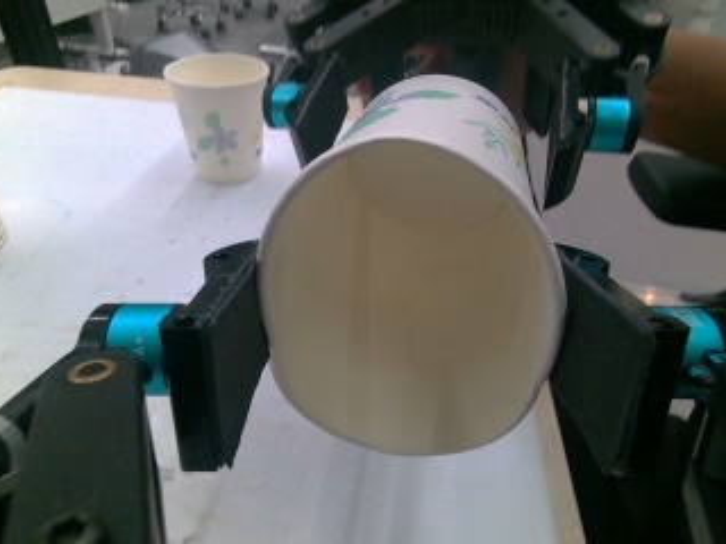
For this image, determine the depth of the spot at pixel [198, 513]. Round it. Say it as you would aloud. Answer: nineteen centimetres
For this image, determine the depth of the spot at pixel [720, 134]. Round it. Say it as you would aloud. Answer: thirty-two centimetres
For this image, determine the depth of the spot at pixel [400, 30]. Round it. Say it as you would aloud. Answer: eighteen centimetres
For this image, determine the depth of the spot at pixel [293, 173]. Round it. Say it as you would aloud. Answer: forty-one centimetres
